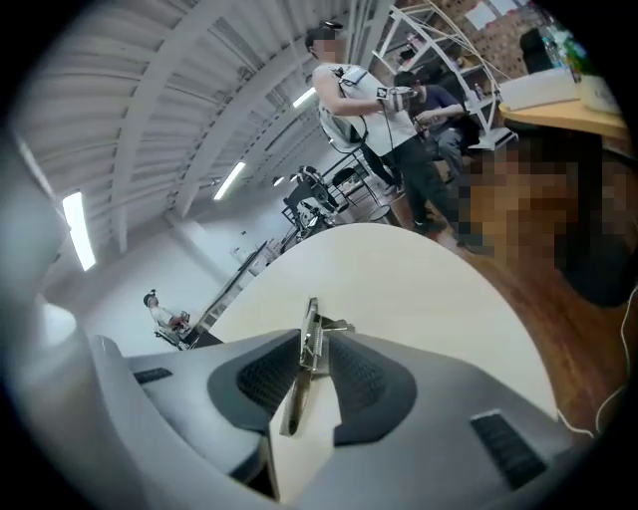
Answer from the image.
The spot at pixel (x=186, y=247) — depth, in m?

Approx. 2.79 metres.

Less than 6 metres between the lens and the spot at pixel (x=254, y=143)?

Yep.

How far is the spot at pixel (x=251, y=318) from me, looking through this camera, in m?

Approx. 0.36 metres.

